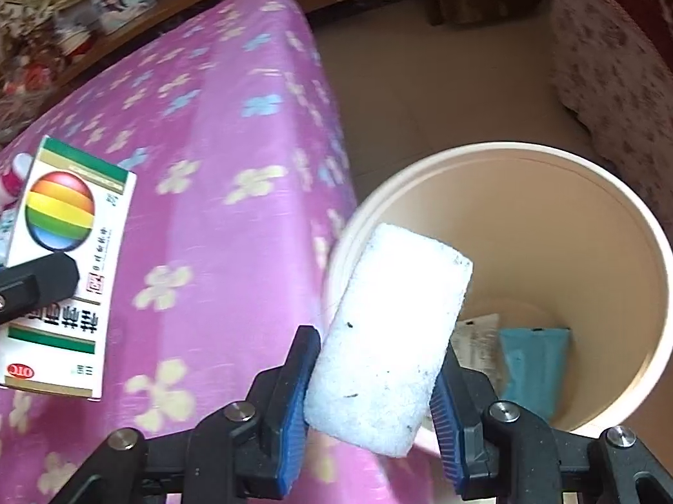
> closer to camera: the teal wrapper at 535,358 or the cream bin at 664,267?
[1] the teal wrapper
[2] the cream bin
2
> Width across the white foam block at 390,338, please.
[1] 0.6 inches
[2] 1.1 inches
2
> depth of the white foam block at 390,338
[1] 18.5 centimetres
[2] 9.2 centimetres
2
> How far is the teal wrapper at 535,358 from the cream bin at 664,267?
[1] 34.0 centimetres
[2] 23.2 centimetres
2
